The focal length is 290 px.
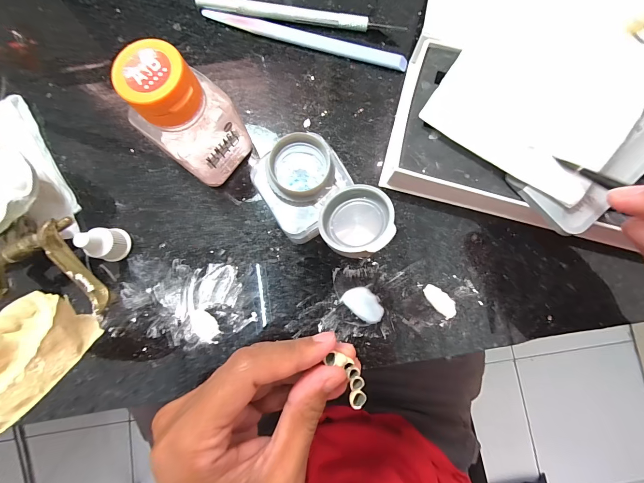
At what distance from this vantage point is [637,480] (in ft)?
2.92

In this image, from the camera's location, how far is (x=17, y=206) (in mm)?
147

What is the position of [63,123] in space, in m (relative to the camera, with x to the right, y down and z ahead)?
(-0.167, -0.076, 0.186)

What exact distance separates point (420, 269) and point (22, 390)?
0.19 meters

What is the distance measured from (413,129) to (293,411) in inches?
6.38

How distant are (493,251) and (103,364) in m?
0.25

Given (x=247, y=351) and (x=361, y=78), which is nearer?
(x=247, y=351)

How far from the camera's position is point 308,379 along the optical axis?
13.9 centimetres

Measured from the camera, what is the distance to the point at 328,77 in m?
0.19

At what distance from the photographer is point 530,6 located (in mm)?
177

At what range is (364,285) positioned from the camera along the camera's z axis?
0.18 meters

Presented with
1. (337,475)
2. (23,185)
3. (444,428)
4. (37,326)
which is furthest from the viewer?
(444,428)

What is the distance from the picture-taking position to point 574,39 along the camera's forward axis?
0.552ft

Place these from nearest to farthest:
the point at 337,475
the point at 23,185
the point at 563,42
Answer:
the point at 23,185 → the point at 563,42 → the point at 337,475

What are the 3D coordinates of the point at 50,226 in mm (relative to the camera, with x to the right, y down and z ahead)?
(-138, -7, 147)

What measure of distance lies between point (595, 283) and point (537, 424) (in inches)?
50.37

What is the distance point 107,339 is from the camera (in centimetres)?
17.0

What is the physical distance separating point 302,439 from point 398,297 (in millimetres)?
91

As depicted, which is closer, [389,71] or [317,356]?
[317,356]

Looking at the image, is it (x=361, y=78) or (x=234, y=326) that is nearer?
(x=234, y=326)

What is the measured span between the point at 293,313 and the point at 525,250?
0.15 meters

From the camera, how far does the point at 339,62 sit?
194mm

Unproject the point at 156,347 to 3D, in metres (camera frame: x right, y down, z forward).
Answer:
(-0.099, 0.063, 0.171)
